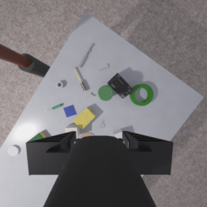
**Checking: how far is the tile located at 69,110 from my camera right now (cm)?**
52.6

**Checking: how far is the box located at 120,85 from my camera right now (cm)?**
48.0

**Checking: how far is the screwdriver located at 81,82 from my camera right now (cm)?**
50.2

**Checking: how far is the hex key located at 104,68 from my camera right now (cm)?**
51.5

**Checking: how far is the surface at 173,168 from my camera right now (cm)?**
133.5

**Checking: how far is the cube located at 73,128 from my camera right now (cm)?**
48.0

